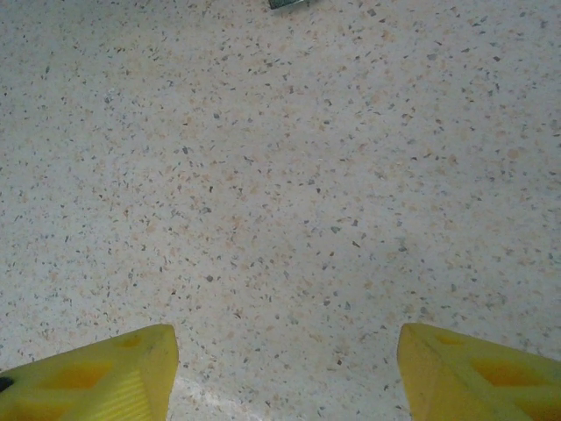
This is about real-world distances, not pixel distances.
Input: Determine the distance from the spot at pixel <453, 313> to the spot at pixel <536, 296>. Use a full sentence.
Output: The actual distance between the spot at pixel <453, 313> and the spot at pixel <536, 296> is close to 32mm.
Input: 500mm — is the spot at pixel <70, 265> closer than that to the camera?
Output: yes
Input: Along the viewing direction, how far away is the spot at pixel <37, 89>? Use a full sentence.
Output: The spot at pixel <37, 89> appears at a camera distance of 241mm.
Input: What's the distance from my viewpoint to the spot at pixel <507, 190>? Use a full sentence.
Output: From the viewpoint of this photo, the spot at pixel <507, 190> is 146mm away.
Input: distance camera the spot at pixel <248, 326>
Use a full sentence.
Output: The depth of the spot at pixel <248, 326> is 171mm.
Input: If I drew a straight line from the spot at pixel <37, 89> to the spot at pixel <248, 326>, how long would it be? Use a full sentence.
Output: The distance of the spot at pixel <37, 89> from the spot at pixel <248, 326> is about 225mm.
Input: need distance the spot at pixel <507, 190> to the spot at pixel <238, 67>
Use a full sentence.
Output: Taking depth into account, the spot at pixel <507, 190> and the spot at pixel <238, 67> are 150mm apart.
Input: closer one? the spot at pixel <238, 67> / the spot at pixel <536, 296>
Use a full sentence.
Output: Between the spot at pixel <238, 67> and the spot at pixel <536, 296>, the one closer to the camera is the spot at pixel <536, 296>.
